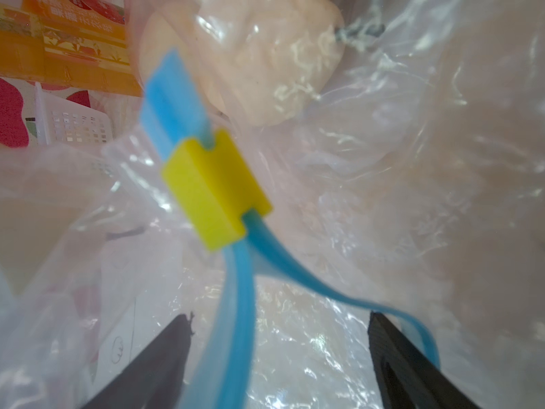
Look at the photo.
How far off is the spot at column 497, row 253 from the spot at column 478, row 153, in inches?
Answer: They're about 1.7in apart.
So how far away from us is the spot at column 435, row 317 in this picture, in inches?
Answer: About 4.8in.
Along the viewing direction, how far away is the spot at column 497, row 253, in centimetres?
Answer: 10.1cm.
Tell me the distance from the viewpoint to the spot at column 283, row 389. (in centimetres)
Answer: Roughly 21.8cm from the viewpoint.
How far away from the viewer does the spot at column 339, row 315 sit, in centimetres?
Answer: 16.3cm.
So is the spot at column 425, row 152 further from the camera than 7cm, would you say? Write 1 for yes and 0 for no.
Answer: 1
